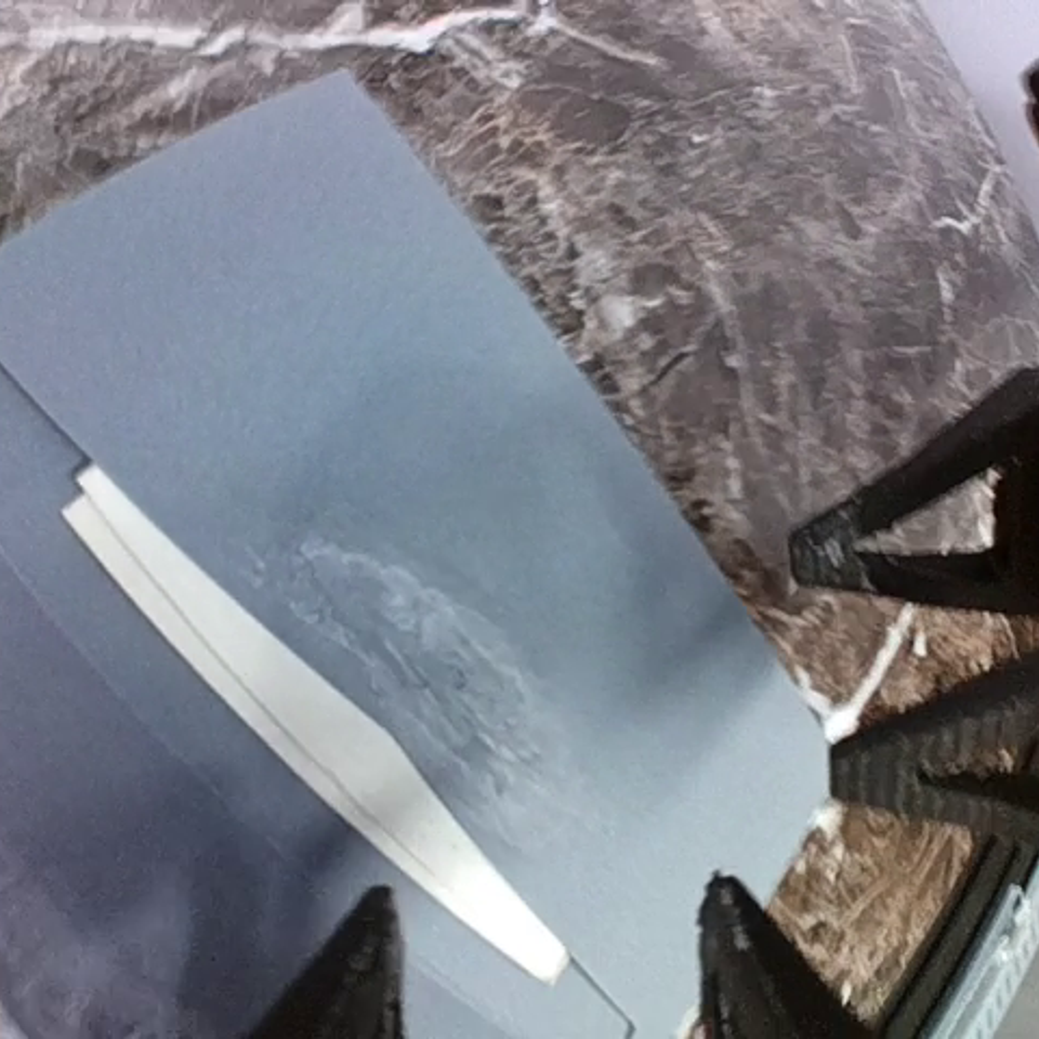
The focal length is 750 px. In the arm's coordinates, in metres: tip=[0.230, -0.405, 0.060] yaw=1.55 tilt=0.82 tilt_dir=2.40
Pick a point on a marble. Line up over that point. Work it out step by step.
Marble: at (752, 200)
Spot straight below the gripper: (421, 849)
Offset right in the image ~ 0.107 m
Offset up in the image ~ 0.169 m
Image right, in the arm's axes = (cos(yaw), sin(yaw)) = (cos(1.55), sin(1.55)) = (0.021, 1.000)
Image up, in the arm's axes = (-sin(yaw), cos(yaw)) = (-1.000, 0.021)
Move = offset right * image right + offset up * image up = 0.107 * (0.021, 1.000) + 0.169 * (-1.000, 0.021) = (-0.167, 0.111) m
Goal = tip + move = (0.230, -0.405) + (-0.167, 0.111) = (0.063, -0.294) m
Length of the move = sqrt((-0.167)**2 + 0.111**2) = 0.201 m
Lined up before the move (within 0.02 m)? 0.201 >= 0.02, so no
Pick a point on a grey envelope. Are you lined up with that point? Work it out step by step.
Grey envelope: at (265, 325)
Spot straight below the gripper: (421, 849)
Offset right in the image ~ -0.032 m
Offset up in the image ~ 0.093 m
Image right, in the arm's axes = (cos(yaw), sin(yaw)) = (cos(1.55), sin(1.55)) = (0.021, 1.000)
Image up, in the arm's axes = (-sin(yaw), cos(yaw)) = (-1.000, 0.021)
Move = offset right * image right + offset up * image up = -0.032 * (0.021, 1.000) + 0.093 * (-1.000, 0.021) = (-0.094, -0.030) m
Goal = tip + move = (0.230, -0.405) + (-0.094, -0.030) = (0.136, -0.435) m
Length of the move = sqrt((-0.094)**2 + (-0.030)**2) = 0.099 m
Lined up (within 0.02 m)? 0.099 >= 0.02, so no
